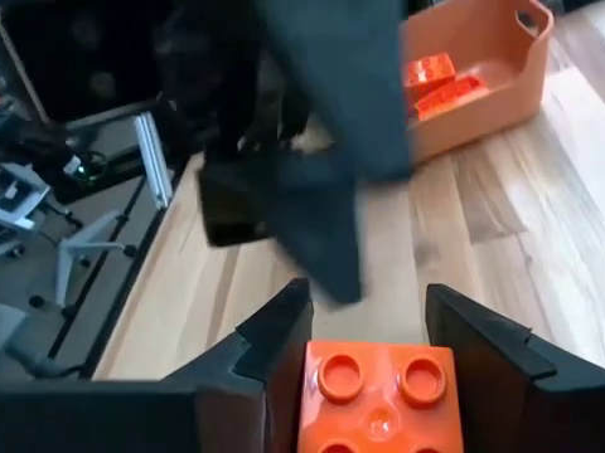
[request] At what distance from the camera does the orange studded brick seen at (381, 393) appear (m)?
[reply] about 0.080 m
[request] Which is farther out, the surface at (473, 157) or the surface at (479, 308)?
[reply] the surface at (473, 157)
[request] how far away is the surface at (473, 317) from the camera in this shot
[m]
[reply] about 0.080 m
